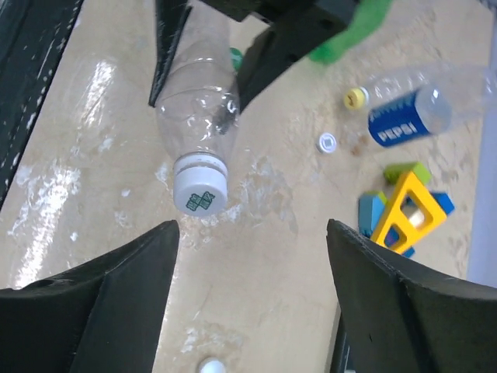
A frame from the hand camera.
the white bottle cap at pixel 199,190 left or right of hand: left
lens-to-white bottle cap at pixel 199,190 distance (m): 0.160
